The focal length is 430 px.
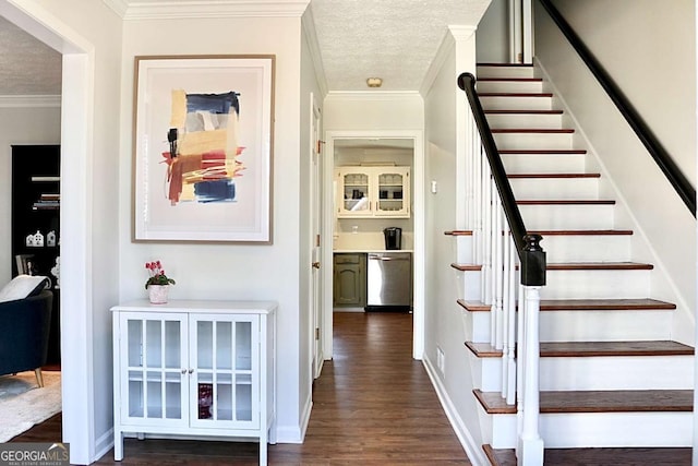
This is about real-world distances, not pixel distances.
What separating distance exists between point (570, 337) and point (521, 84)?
2449mm

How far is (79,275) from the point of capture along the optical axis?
7.25ft

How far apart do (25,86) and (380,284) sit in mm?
4748

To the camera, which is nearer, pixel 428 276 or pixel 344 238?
pixel 428 276

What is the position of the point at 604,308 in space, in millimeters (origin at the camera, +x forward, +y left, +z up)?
(2219, -1306, -384)

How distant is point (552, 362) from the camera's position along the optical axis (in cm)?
205

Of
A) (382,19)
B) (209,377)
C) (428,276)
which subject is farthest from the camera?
(428,276)

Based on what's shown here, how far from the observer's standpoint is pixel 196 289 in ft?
8.21

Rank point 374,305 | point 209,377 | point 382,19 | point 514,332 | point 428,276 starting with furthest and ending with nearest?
1. point 374,305
2. point 428,276
3. point 382,19
4. point 209,377
5. point 514,332

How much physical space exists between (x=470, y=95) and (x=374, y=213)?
4346mm

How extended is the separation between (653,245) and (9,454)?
363 centimetres

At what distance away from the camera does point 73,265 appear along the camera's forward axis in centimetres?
221

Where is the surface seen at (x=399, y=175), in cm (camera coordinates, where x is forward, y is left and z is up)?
(686, -80, 91)

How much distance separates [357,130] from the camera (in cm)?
416

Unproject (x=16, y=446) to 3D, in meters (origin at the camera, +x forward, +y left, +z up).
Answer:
(2.33, 1.78, -1.15)

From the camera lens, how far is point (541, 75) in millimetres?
3953

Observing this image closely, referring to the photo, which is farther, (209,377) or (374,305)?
(374,305)

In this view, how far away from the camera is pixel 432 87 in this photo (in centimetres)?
367

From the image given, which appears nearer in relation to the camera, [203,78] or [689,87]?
[689,87]

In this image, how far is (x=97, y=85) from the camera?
2.29 meters

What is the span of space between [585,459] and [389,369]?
2083 millimetres

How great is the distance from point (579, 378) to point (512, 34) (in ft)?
11.9

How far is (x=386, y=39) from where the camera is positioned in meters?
3.02
